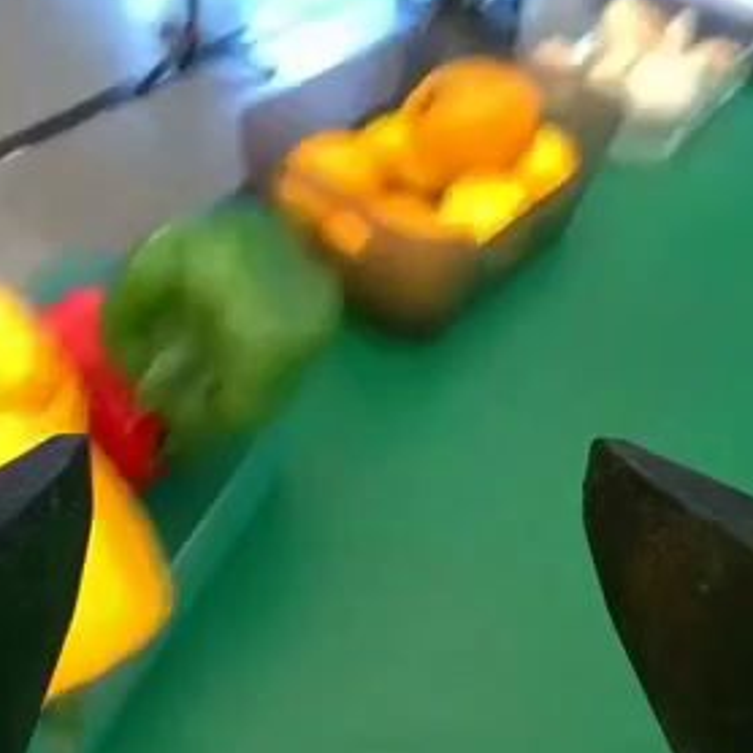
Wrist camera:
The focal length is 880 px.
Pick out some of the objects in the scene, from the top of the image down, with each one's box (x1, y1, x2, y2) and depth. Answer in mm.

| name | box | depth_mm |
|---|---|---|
| white garlic bulb | [658, 8, 696, 51] | 624 |
| brown basket | [241, 24, 618, 333] | 415 |
| white garlic bulb | [623, 49, 702, 119] | 596 |
| orange fruit | [401, 57, 544, 184] | 460 |
| orange fruit | [358, 114, 412, 181] | 492 |
| orange fruit | [517, 125, 580, 198] | 485 |
| orange fruit | [287, 133, 382, 198] | 466 |
| orange fruit | [371, 192, 455, 238] | 414 |
| green bell pepper | [103, 203, 341, 442] | 280 |
| red bell pepper | [43, 287, 165, 490] | 318 |

